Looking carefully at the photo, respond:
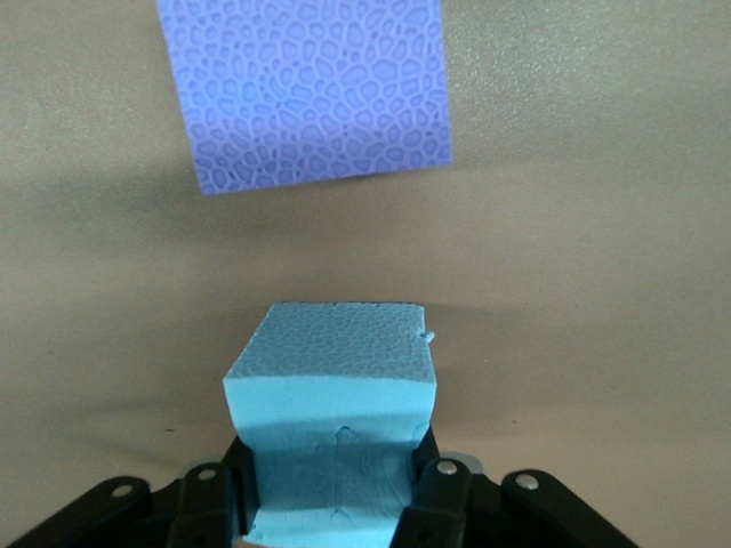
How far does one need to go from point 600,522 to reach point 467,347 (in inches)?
3.54

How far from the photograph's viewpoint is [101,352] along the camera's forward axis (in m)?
0.19

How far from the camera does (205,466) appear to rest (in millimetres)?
121

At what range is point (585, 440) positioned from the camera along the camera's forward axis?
0.633 ft

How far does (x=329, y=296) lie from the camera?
0.18 meters

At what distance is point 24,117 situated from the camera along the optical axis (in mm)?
159

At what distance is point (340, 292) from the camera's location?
0.17m

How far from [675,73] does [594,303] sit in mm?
84

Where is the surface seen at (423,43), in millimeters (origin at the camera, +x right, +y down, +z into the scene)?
(16, -70, 132)

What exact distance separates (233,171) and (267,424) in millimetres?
79

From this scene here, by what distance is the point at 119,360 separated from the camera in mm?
188

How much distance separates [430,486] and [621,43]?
151mm

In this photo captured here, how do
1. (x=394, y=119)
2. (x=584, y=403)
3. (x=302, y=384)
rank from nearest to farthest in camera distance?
(x=302, y=384)
(x=394, y=119)
(x=584, y=403)

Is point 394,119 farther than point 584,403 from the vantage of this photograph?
No

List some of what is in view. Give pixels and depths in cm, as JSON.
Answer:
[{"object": "purple block", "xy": [303, 91], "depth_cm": 13.4}, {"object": "blue block", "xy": [331, 383], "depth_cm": 11.6}]

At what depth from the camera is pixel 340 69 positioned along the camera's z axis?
132 millimetres

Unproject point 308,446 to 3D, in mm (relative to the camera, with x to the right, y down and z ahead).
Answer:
(-16, 47, 122)

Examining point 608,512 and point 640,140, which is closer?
point 640,140
